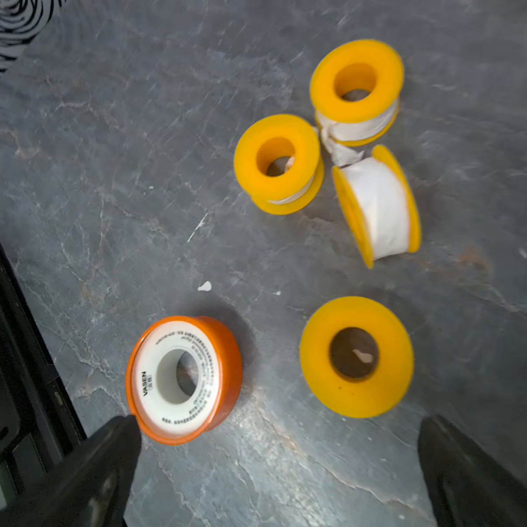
**Question:** how far is the hand from the yellow spool @ (369, 396) at the finger tips
Roughly is fine. Tell me briefly.
**Answer:** Around 73 mm, I'd say.

**Question:** Looking at the image, is the yellow-topped spool @ (363, 64) situated on the gripper's left or right? Tell me briefly.
**Answer:** From what I can see, right.

**Question:** Which way, and how far, should the hand shift sideways to be centered on the yellow-flanged spool @ (366, 218)? Roughly is fine. Tell me briefly.
**Answer:** 42 mm right, more or less.

**Question:** In this picture, the orange sealing tape spool @ (176, 416) is left of the gripper or right? Tell me briefly.
**Answer:** Left, judging by the image.

**Question:** Camera-to-yellow-topped spool @ (363, 64) range? Roughly is fine. Tell me briefly.
**Answer:** Maybe 192 mm.

